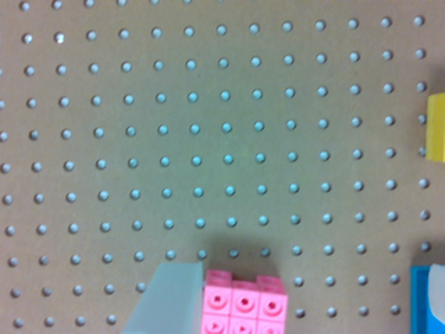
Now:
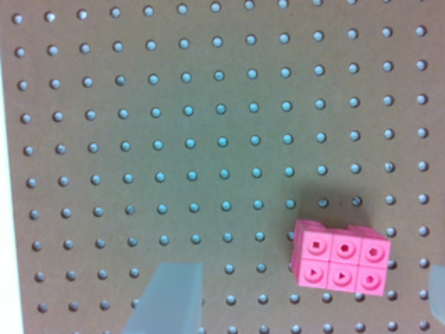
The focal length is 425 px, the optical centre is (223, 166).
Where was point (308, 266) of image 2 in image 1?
[209, 320]
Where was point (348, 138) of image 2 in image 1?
[255, 192]
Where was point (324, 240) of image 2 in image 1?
[225, 294]
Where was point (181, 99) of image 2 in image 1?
[94, 153]
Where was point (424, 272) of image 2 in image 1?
[332, 320]
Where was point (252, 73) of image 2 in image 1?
[164, 128]
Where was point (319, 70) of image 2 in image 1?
[226, 127]
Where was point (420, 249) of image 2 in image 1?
[327, 299]
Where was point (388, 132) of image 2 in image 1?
[293, 187]
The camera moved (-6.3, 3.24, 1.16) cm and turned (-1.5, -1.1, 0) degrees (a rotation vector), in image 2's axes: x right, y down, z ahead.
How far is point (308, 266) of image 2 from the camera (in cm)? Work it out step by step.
Same point in image 1: (209, 320)
Lens distortion: small
Corrected for the turn = (209, 320) rotated by (1.5, 1.1, 0) degrees = (217, 307)
Shift in x = 217 − 308 = -91 px
Pixels from centre = 217 − 223 = -6 px
Depth = (focal length × move right − pixels from centre × move ahead) ÷ shift = (425 × (-6.3) − (-6) × 1.16) ÷ (-91) = (-2677.5 − (-6.96)) ÷ (-91) = -2670.54 ÷ (-91) = 29.3 cm
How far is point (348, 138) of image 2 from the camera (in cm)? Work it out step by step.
Same point in image 1: (255, 192)
Lens distortion: small
Corrected for the turn = (255, 192) rotated by (1.5, 1.1, 0) degrees = (263, 181)
Shift in x = 263 − 348 = -85 px
Pixels from centre = 263 − 223 = 40 px
Depth = (focal length × move right − pixels from centre × move ahead) ÷ shift = (425 × (-6.3) − 40 × 1.16) ÷ (-85) = (-2677.5 − 46.4) ÷ (-85) = -2723.9 ÷ (-85) = 32.0 cm
